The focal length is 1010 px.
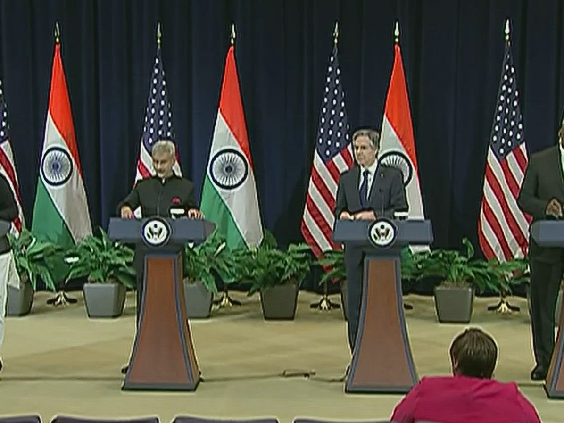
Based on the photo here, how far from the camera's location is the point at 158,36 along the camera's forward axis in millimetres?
9227

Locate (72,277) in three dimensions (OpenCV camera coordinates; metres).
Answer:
(-1.82, 0.58, 8.77)

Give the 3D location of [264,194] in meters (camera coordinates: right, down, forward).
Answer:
(-0.16, -0.16, 9.39)

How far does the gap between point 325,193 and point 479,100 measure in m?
1.72

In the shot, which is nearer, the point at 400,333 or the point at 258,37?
the point at 400,333

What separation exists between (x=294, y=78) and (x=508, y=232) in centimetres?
243

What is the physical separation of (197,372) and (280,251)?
2889 millimetres

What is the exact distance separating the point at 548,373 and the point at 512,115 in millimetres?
3544

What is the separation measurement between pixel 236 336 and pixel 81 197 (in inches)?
90.4

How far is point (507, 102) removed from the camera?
28.6 ft

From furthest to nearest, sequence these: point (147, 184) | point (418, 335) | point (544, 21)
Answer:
point (544, 21) → point (418, 335) → point (147, 184)

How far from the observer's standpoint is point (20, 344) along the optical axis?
23.2 ft

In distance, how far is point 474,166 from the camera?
9.20 meters

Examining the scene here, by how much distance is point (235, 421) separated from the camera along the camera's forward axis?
3.42 meters

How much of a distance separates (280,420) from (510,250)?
4060mm

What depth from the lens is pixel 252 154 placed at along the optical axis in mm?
9400

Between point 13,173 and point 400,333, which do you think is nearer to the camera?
point 400,333

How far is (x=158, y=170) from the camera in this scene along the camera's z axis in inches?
240

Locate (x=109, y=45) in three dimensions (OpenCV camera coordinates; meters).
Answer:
(-1.60, -1.55, 9.39)

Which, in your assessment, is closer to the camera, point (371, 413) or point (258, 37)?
point (371, 413)

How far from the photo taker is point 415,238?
211 inches

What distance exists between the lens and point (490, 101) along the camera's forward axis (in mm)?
9135

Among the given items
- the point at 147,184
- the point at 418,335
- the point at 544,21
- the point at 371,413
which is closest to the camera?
the point at 371,413
